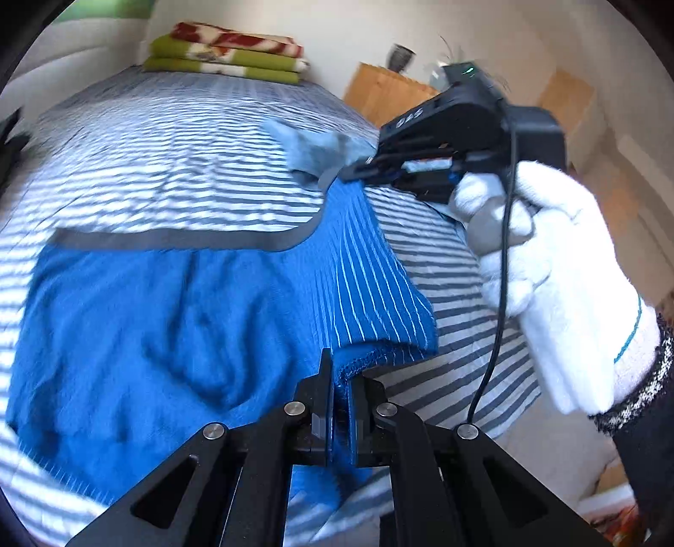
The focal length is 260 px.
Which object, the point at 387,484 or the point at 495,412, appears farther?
the point at 495,412

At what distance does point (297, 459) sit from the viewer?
61 millimetres

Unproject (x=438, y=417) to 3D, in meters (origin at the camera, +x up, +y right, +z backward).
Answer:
(-0.123, 0.088, -0.187)

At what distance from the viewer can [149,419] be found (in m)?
0.108

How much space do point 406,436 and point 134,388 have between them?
0.162 metres

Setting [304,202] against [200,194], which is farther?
[304,202]

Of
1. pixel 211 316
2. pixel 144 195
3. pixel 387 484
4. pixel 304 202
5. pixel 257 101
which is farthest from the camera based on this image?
pixel 257 101

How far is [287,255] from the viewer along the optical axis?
0.841 ft

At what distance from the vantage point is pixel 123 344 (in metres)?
0.132

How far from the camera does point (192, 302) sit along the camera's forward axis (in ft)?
0.600

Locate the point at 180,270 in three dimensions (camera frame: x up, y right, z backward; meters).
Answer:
(0.004, -0.136, -0.196)

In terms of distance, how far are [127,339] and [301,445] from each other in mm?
157

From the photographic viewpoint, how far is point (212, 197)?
27.4 centimetres

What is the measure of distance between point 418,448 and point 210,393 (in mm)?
138

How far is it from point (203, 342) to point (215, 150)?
323mm

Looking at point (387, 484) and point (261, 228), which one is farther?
point (261, 228)

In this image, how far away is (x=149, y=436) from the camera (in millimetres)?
101

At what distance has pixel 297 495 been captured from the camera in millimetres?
115

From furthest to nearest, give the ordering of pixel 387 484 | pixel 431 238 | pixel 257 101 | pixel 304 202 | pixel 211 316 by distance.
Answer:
1. pixel 257 101
2. pixel 431 238
3. pixel 304 202
4. pixel 211 316
5. pixel 387 484

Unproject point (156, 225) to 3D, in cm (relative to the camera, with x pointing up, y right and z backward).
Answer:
(5.1, -18.4, -21.7)

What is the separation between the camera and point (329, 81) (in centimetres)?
145.0

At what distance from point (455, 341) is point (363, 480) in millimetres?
184

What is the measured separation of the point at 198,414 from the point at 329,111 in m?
0.960
